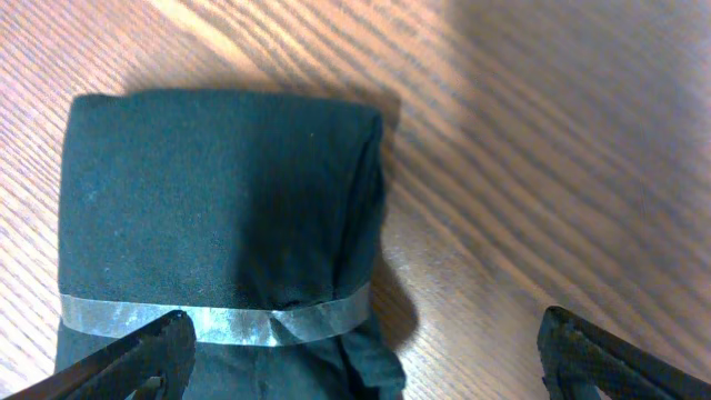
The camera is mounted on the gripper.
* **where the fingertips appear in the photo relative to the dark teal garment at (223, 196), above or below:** below
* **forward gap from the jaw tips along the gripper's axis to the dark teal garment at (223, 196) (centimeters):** 4.2
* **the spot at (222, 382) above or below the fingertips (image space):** below
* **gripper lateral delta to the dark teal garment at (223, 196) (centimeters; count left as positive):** +4.6
